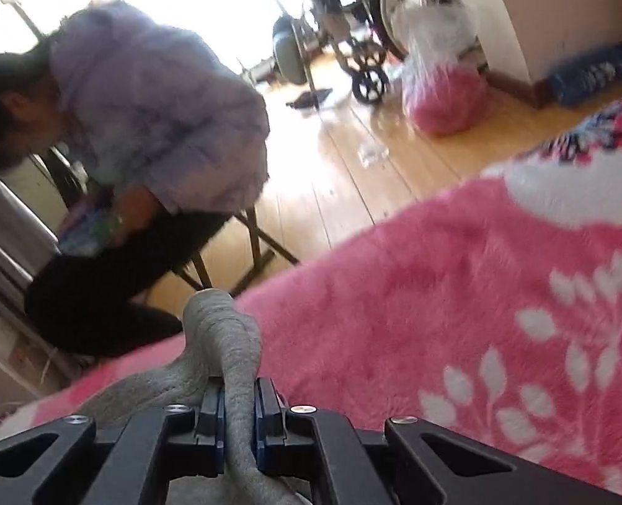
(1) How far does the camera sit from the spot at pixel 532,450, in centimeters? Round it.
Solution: About 14 centimeters.
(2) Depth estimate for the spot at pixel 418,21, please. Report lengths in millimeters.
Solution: About 1246 millimeters.
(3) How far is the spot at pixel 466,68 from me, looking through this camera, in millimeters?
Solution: About 1217 millimeters.
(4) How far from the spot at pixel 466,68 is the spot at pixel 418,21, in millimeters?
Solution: About 205 millimeters.
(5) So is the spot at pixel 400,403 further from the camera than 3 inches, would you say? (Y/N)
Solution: Y.
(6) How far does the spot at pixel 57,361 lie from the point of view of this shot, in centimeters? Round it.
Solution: About 119 centimeters.
